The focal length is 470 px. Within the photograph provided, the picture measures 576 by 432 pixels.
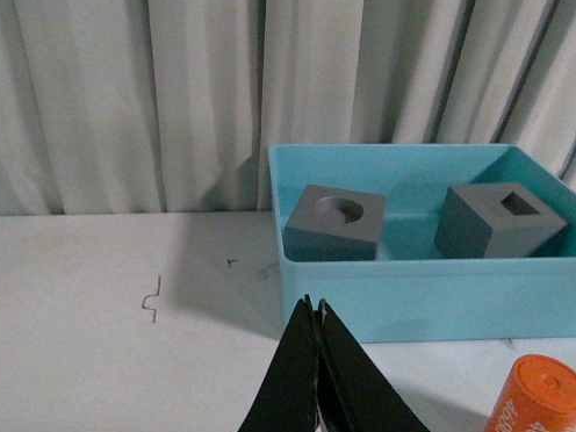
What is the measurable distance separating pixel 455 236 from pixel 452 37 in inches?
8.93

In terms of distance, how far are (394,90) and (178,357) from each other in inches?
15.35

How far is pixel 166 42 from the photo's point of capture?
1.556 feet

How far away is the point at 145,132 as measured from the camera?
54.4 centimetres

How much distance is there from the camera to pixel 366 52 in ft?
1.736

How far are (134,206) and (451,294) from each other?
0.406 metres

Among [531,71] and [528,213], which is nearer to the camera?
[528,213]

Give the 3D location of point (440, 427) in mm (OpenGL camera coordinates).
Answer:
(119, -165, -371)

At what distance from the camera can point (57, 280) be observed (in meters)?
0.492

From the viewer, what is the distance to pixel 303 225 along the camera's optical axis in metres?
0.447

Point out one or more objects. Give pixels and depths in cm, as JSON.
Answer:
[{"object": "box", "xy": [447, 294], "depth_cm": 40.4}, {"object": "cylinder", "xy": [537, 416], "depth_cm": 30.3}]

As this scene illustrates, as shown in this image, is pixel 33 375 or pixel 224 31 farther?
pixel 224 31

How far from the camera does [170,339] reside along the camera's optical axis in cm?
43.2

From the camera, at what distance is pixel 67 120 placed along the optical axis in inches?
20.33

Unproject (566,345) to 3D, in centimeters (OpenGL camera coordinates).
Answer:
(26.1, -12.2, -45.2)

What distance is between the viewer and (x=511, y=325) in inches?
17.28

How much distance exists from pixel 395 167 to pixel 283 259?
27.9 cm
